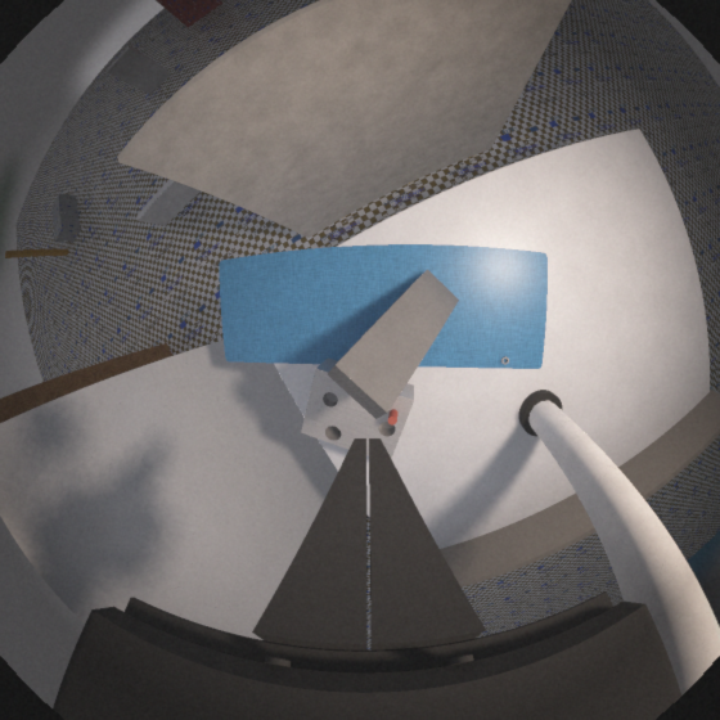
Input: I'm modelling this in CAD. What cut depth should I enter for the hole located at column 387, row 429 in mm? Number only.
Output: 27
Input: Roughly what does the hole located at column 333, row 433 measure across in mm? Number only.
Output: 28
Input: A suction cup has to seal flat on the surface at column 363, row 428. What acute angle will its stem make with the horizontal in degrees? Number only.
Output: 90
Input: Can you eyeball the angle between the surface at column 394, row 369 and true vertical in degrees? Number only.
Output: 36
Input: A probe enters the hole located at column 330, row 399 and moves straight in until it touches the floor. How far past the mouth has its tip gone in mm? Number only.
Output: 20
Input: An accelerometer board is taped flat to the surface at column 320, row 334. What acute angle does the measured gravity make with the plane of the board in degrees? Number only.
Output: 90
